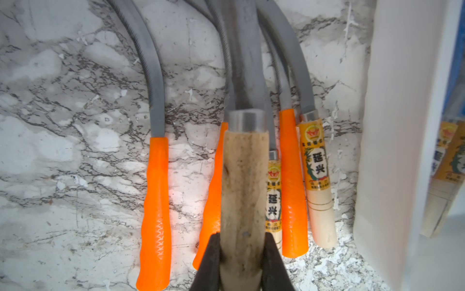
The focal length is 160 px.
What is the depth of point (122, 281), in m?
0.179
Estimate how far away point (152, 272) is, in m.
0.159
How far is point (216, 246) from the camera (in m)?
0.080
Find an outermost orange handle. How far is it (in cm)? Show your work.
Location: (293, 199)
Edges: (292, 108), (295, 257)
Span in the image = sqrt((295 - 292)**2 + (257 - 108)**2) = 149 px
Physical span ~ 14.4 cm
Depth = focal length * physical span / span in the image = 160 * 14.4 / 149 = 15.5 cm
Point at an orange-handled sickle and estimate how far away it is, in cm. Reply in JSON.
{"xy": [212, 210], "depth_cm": 16.0}
